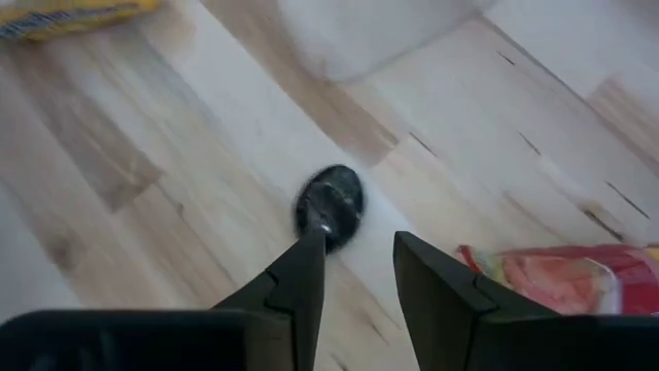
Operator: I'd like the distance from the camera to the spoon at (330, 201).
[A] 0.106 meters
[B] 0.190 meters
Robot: [B] 0.190 meters
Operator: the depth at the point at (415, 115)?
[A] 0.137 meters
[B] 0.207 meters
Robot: [B] 0.207 meters
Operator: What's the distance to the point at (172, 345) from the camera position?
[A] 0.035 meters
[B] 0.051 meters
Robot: [A] 0.035 meters
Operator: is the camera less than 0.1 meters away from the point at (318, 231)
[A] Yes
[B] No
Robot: [B] No
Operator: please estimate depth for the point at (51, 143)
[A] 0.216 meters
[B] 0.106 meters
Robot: [A] 0.216 meters
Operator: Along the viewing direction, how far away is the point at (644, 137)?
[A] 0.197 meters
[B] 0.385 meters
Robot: [A] 0.197 meters
